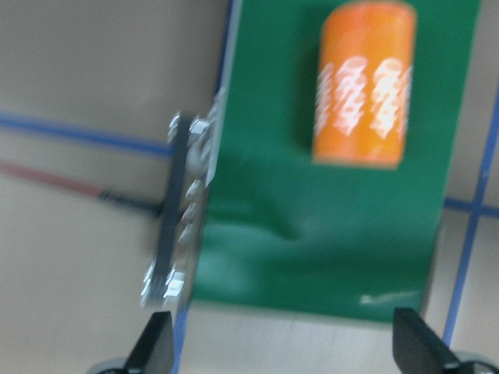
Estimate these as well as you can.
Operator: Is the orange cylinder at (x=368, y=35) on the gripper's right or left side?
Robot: right
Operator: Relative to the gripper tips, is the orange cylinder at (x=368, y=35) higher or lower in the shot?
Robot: higher
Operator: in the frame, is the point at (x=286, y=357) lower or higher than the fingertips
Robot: lower
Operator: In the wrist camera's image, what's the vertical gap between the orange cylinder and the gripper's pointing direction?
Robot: 0.137 m up
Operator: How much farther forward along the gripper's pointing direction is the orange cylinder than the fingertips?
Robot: 0.056 m
